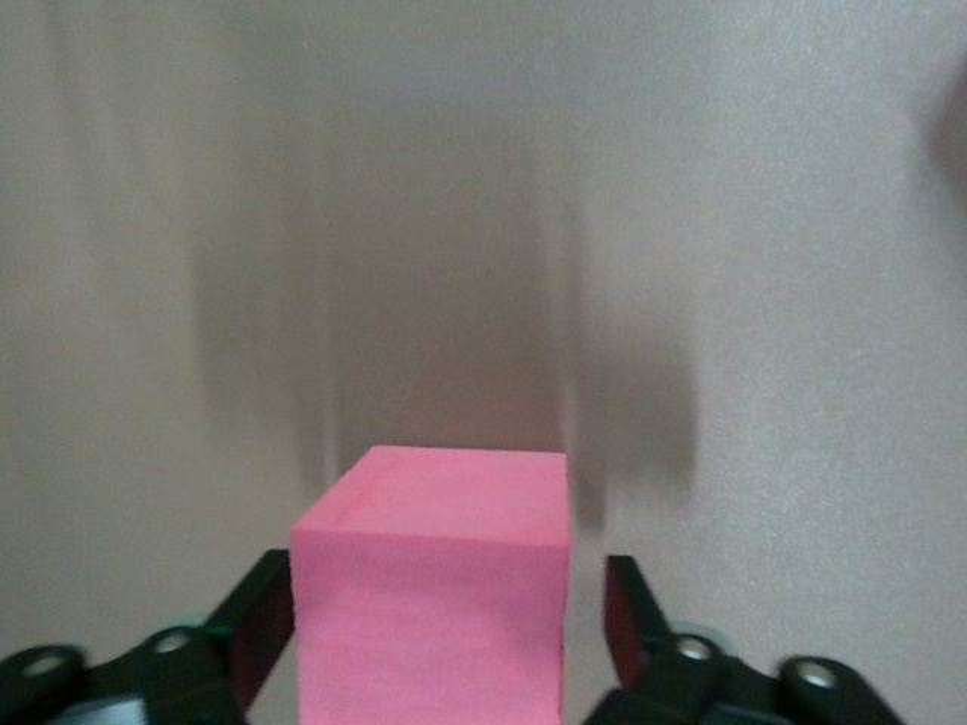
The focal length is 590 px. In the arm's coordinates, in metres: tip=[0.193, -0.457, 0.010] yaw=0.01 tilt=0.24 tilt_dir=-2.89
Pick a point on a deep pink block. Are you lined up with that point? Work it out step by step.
Deep pink block: at (431, 555)
Where the gripper would land: (451, 590)
Error right in the picture: about 0.009 m (measured in the arm's xy plane; from this camera angle, the point appears left of the landing spot)
Error up in the picture: about 0.033 m
Picture right, in the arm's axes = (cos(yaw), sin(yaw)) = (cos(0.01), sin(0.01)) = (1.000, 0.010)
Picture up, in the arm's axes = (-sin(yaw), cos(yaw)) = (-0.010, 1.000)
Move = error right * picture right + error up * picture up = 0.009 * (1.000, 0.010) + 0.033 * (-0.010, 1.000) = (0.009, 0.033) m
New position = tip + move = (0.193, -0.457) + (0.009, 0.033) = (0.202, -0.424) m
Distance to move = sqrt(0.009^2 + 0.033^2) = 0.034 m
Lined up (within 0.02 m)? 0.034 >= 0.02, so no
